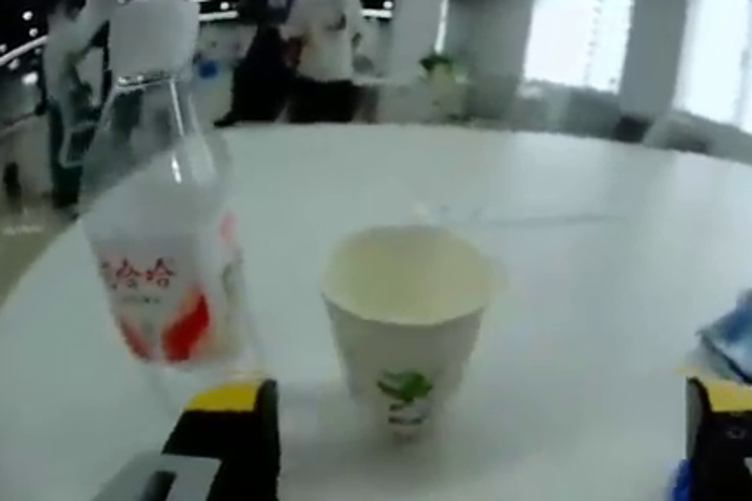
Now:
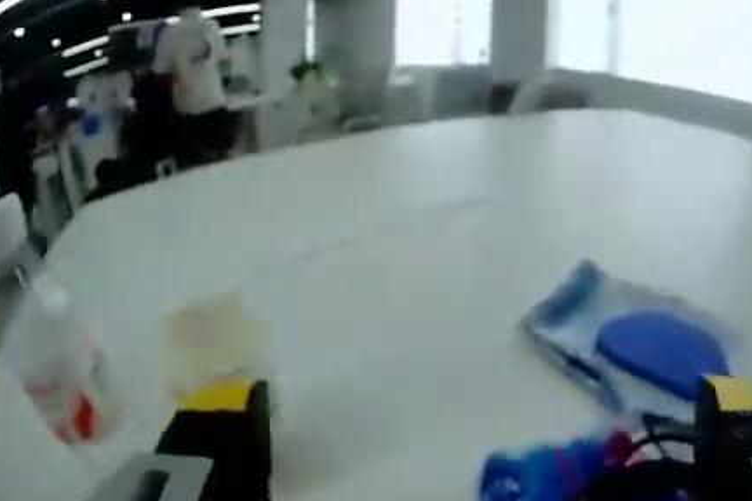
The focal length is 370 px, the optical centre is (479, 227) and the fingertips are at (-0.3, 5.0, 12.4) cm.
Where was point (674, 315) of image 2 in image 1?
out of view
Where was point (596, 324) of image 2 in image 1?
out of view
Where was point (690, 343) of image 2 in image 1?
out of view
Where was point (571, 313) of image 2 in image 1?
[741, 335]
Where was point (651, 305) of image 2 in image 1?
out of view
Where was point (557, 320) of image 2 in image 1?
[731, 339]
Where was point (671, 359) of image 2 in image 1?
out of view
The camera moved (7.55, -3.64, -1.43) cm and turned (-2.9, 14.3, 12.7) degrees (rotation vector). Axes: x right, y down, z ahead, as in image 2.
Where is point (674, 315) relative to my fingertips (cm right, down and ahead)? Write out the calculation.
Same point in image 1: out of view, so can't triangulate
Depth ≈ 26.7 cm
Right of the camera ≈ 16.0 cm
Down from the camera ≈ 7.2 cm
Offset = (right, down, depth) - fingertips = (16.0, 7.2, 26.7) - (-0.3, 5.0, 12.4) = (16.3, 2.2, 14.3) cm
Between the fingers? no
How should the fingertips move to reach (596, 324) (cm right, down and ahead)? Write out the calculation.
Same point in image 1: out of view, so can't triangulate
Depth ≈ 26.8 cm
Right of the camera ≈ 9.0 cm
Down from the camera ≈ 7.5 cm
Offset = (right, down, depth) - fingertips = (9.0, 7.5, 26.8) - (-0.3, 5.0, 12.4) = (9.3, 2.5, 14.4) cm
Between the fingers? no
